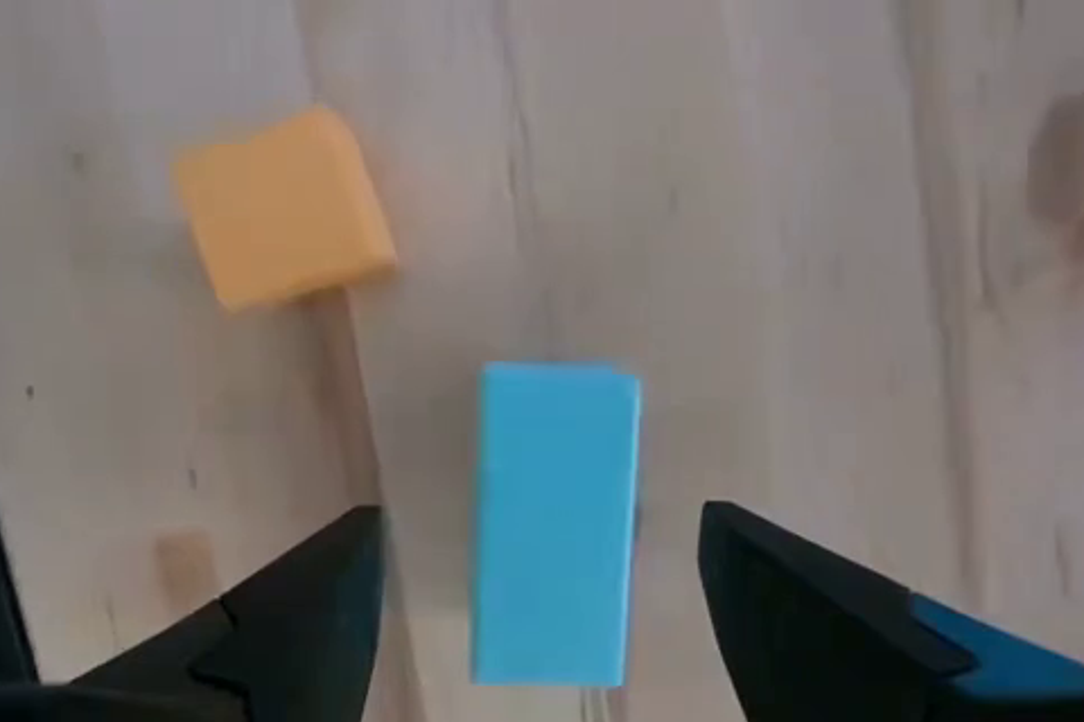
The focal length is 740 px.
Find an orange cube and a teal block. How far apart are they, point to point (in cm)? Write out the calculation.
Orange cube: at (283, 208), depth ≈ 13.1 cm
Teal block: at (552, 524), depth ≈ 13.7 cm
Difference across the image ≈ 7.5 cm
Depth difference = 13.7 - 13.1 = 0.6 cm
Distance = √(difference across the image² + depth difference²) = √(7.5² + 0.6²) = 7.5 cm
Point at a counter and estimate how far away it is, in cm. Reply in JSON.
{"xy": [829, 269], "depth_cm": 15.6}
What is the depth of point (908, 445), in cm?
16.0
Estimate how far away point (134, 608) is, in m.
0.176
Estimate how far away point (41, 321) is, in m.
0.167
